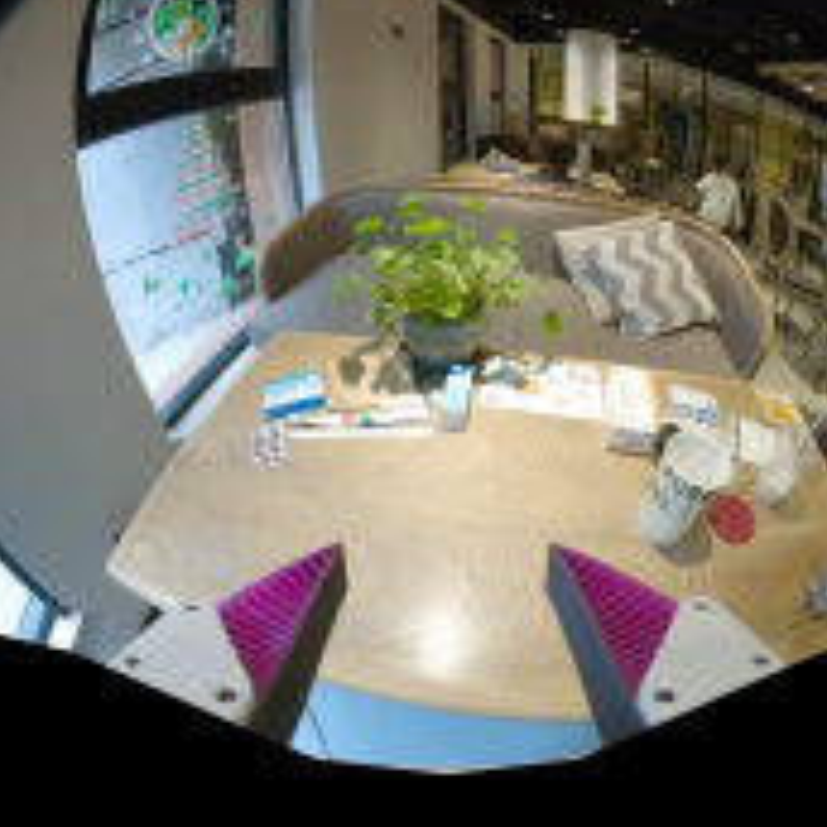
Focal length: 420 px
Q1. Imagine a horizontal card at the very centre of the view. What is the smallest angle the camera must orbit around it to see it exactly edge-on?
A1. about 42°

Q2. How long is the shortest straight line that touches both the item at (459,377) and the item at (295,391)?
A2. about 19 cm

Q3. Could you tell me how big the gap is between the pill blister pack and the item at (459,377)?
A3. about 24 cm

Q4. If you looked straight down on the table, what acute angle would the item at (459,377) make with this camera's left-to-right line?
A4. about 79°

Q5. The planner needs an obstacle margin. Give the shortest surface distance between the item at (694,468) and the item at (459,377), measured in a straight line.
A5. about 29 cm

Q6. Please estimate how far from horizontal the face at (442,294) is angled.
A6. about 72°

